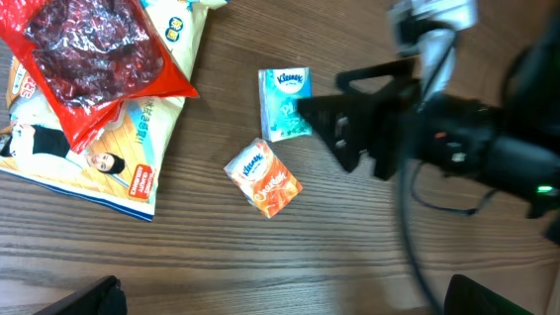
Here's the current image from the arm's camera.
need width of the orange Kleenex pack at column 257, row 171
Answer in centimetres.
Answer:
Somewhere near 5.0 centimeters.
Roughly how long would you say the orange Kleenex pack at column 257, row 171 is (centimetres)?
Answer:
Looks like 7.4 centimeters.
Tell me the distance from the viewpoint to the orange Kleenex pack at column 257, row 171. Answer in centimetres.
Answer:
About 33.0 centimeters.
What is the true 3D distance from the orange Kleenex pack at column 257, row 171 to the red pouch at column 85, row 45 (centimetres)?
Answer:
Approximately 17.7 centimeters.
